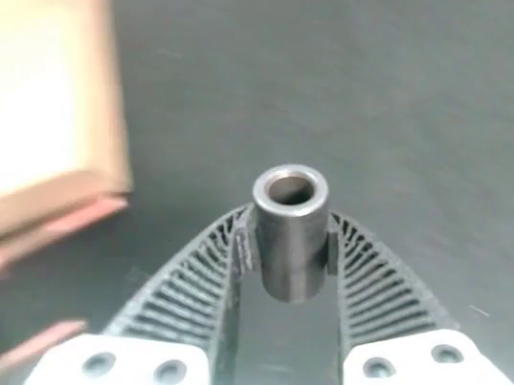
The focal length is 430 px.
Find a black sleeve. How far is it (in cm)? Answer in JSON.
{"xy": [290, 246], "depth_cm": 11.4}
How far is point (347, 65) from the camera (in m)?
0.25
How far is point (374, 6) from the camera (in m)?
0.27
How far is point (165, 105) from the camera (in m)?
0.26
